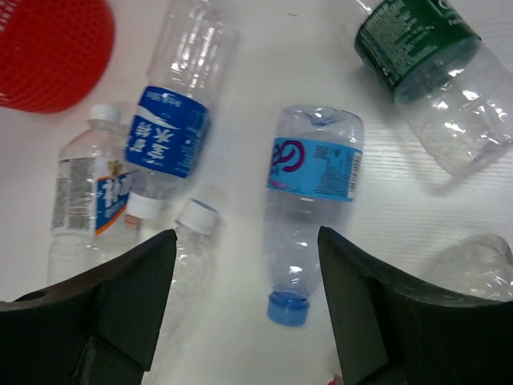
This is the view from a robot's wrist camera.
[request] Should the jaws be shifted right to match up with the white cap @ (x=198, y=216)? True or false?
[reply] False
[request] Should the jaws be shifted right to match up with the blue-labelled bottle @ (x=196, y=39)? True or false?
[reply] False
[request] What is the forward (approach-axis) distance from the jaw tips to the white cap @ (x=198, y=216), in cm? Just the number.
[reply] 7.1
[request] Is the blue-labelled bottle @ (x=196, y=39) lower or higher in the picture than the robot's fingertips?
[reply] Higher
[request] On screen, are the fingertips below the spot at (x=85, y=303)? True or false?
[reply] False
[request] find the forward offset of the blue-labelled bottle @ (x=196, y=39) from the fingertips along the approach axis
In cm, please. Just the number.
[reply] 21.3
